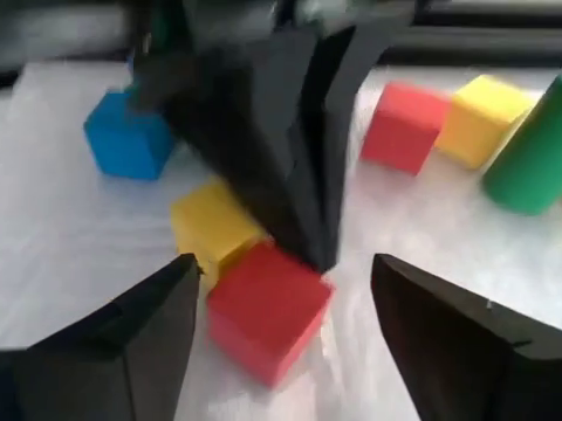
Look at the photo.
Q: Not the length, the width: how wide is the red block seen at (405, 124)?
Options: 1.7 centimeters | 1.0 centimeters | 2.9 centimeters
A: 2.9 centimeters
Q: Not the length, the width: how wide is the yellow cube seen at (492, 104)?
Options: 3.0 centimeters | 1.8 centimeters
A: 3.0 centimeters
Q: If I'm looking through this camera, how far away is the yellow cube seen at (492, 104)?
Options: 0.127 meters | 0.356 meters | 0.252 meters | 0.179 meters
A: 0.179 meters
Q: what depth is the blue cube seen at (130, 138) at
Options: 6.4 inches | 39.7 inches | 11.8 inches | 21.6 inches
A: 6.4 inches
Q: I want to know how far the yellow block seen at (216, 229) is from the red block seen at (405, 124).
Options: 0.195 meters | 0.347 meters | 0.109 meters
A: 0.109 meters
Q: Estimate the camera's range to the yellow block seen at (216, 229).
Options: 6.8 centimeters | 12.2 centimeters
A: 12.2 centimeters
